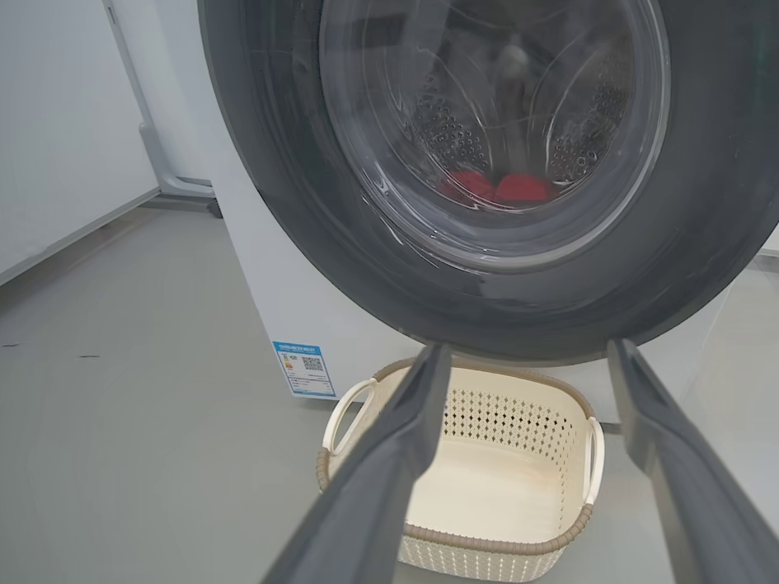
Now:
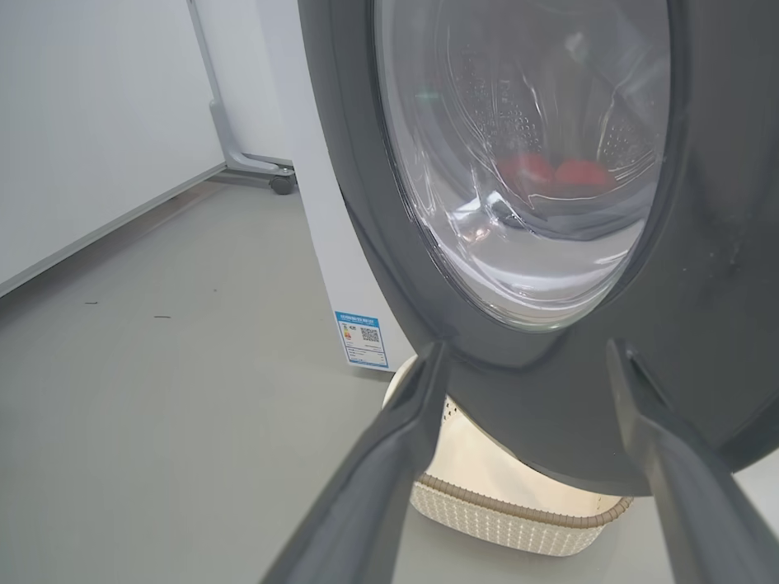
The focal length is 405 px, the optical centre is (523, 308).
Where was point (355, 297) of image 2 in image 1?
[293, 323]
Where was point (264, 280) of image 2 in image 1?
[201, 310]
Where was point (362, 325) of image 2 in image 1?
[303, 354]
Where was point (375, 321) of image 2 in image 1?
[316, 349]
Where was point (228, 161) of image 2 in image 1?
[162, 185]
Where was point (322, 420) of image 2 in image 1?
[266, 457]
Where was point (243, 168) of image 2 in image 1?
[179, 192]
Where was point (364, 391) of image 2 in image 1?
[311, 423]
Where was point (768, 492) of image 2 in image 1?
hidden
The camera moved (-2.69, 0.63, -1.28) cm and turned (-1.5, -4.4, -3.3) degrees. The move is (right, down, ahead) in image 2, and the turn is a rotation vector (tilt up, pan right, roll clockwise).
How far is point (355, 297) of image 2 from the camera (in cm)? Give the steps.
Match in image 1: (293, 323)
Lens distortion: small
Corrected for the turn = (293, 323) rotated by (1.5, 4.4, 3.3) degrees = (332, 300)
Disparity in x = 332 − 355 = -23 px
Pixels from centre = 332 − 523 = -191 px
Depth = (focal length × move right − pixels from centre × move ahead) ÷ disparity = (405 × (-2.69) − (-191) × (-1.28)) ÷ (-23) = (-1089.45 − 244.48) ÷ (-23) = -1333.93 ÷ (-23) = 58.0 cm
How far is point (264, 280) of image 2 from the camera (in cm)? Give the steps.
Match in image 1: (201, 310)
Lens distortion: too large to triangulate
Depth ≈ 84.1 cm
